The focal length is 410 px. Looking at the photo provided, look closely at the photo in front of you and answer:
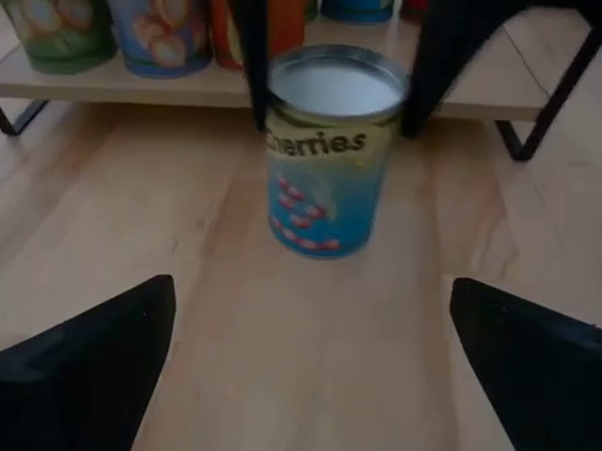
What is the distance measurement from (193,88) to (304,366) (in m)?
0.199

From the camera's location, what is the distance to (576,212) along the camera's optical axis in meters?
0.276

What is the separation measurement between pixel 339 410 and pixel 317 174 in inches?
4.29

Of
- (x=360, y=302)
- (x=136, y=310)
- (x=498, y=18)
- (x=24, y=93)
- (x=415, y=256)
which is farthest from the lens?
(x=24, y=93)

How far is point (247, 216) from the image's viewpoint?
0.851ft

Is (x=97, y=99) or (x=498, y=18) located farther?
(x=97, y=99)

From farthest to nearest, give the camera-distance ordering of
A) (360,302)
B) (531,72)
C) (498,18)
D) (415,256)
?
(531,72) > (415,256) > (360,302) > (498,18)

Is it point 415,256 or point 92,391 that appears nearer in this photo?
point 92,391

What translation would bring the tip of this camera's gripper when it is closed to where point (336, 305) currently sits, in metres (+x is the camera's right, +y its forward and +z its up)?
(0.013, 0.110, -0.023)

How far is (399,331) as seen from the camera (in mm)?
211

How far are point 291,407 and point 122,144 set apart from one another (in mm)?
228

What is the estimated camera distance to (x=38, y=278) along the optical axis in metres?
0.218

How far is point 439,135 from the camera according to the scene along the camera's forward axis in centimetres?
32.7

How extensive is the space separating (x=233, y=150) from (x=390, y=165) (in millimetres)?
116

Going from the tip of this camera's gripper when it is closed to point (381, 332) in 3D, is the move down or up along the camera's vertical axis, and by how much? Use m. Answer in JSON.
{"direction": "down", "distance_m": 0.035}

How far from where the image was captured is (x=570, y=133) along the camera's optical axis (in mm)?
336

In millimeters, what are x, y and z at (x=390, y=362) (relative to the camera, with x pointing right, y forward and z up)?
(44, 200, -67)

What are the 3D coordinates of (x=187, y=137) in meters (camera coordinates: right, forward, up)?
(-0.088, 0.311, 0.068)

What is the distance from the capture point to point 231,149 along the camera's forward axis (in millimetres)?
303

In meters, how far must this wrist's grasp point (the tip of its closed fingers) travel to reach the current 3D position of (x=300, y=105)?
0.096

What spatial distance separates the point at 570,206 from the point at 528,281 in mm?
81

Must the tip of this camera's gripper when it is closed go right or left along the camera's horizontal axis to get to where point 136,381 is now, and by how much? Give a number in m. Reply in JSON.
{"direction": "left", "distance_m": 0.040}

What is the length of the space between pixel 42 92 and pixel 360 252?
0.820 ft

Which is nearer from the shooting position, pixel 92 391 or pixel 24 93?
pixel 92 391

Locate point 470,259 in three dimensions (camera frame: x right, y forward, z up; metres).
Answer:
(0.101, 0.246, -0.021)

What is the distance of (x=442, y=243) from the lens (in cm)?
25.3

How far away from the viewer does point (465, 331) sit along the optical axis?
0.102 m
